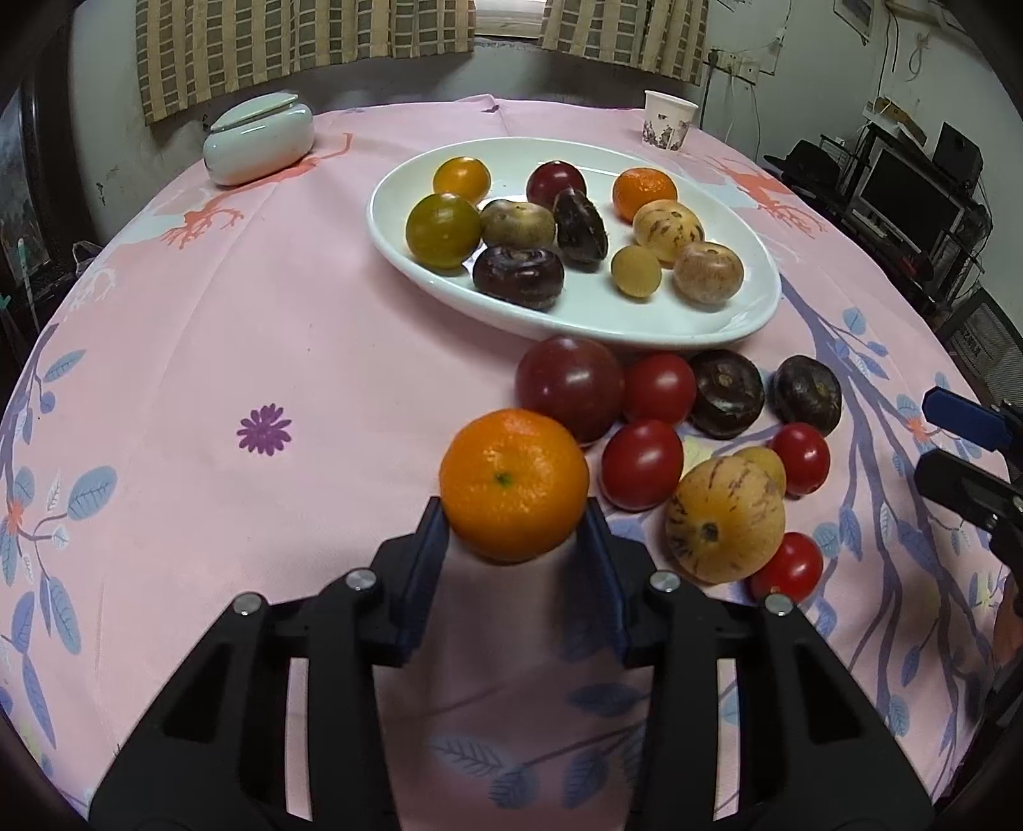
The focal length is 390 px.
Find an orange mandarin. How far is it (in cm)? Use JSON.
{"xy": [513, 484], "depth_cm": 10.1}
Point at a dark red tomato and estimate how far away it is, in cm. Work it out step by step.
Position in the image: (570, 388)
Endpoints: (525, 353), (621, 412)
Size in the image = sqrt((621 - 525)^2 + (412 - 353)^2) = 113 px
Physical size ≈ 3.9 cm
Distance from the camera = focal length * physical size / size in the image = 390 * 3.9 / 113 = 13.5 cm
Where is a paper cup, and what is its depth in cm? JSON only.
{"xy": [669, 120], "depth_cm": 36.9}
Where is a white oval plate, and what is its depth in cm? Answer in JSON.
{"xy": [640, 317], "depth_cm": 18.9}
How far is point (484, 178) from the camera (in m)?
0.218
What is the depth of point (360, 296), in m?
0.188
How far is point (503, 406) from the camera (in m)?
0.156
